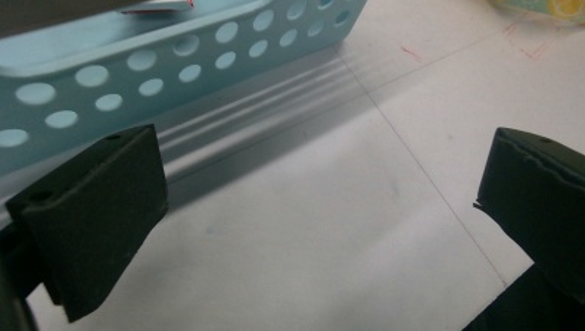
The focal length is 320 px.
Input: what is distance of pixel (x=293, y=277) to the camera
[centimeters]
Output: 12.1
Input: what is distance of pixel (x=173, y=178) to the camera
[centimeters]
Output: 12.8
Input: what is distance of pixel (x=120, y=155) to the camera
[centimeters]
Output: 7.1
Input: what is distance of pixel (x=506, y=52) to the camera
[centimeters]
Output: 19.1
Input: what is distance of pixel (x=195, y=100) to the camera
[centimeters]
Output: 14.2
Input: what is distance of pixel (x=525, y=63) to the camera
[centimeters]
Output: 19.0
